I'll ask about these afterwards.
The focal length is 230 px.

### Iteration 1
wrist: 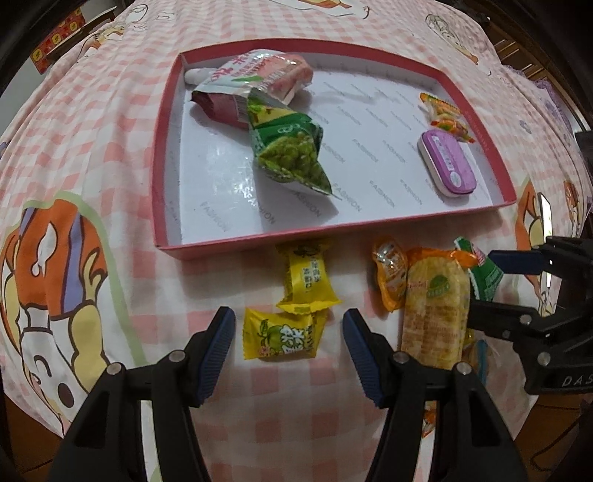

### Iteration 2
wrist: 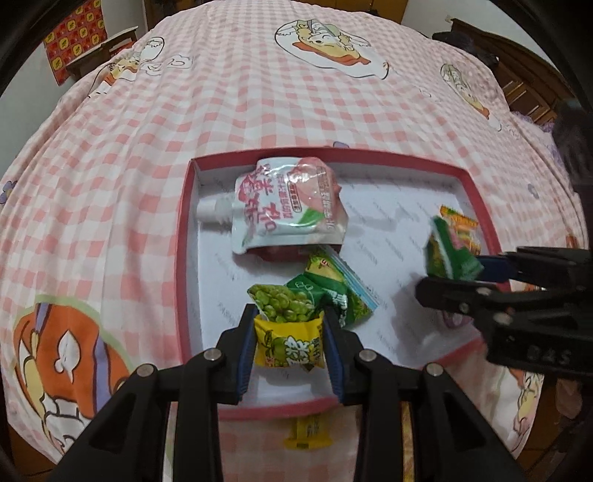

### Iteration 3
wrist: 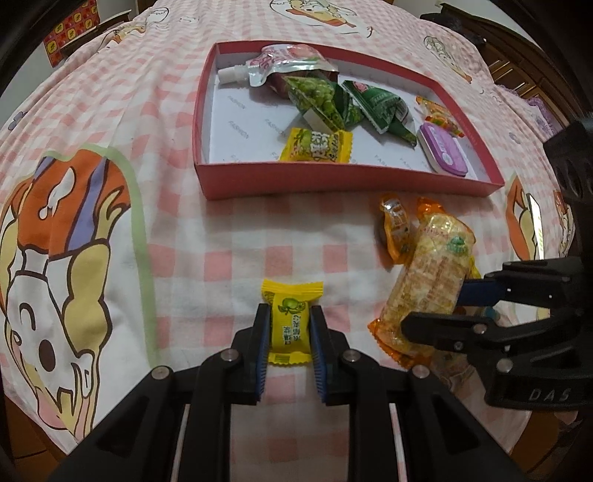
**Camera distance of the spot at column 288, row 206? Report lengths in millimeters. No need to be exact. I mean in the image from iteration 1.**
128 mm, roughly.

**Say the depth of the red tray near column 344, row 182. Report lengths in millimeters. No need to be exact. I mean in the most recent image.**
Its depth is about 124 mm.

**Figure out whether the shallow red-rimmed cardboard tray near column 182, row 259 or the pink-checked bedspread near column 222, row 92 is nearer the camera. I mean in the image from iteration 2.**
It's the shallow red-rimmed cardboard tray.

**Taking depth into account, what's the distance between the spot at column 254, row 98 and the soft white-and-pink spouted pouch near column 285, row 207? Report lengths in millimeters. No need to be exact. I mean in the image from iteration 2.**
Roughly 195 mm in a straight line.

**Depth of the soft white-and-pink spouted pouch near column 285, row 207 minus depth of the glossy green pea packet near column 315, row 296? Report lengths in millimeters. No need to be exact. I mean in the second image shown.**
By about 21 mm.

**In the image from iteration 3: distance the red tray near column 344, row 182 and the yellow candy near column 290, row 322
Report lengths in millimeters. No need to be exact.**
Approximately 83 mm.

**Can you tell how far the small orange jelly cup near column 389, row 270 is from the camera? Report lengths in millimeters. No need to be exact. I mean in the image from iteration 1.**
The depth is 118 mm.

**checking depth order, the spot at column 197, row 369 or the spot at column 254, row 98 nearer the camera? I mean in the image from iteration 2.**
The spot at column 197, row 369.

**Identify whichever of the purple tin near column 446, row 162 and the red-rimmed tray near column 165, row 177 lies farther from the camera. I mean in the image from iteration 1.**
My answer is the purple tin.

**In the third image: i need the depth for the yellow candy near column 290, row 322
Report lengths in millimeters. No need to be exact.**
Its depth is about 108 mm.

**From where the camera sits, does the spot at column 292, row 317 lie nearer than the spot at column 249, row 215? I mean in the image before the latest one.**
yes

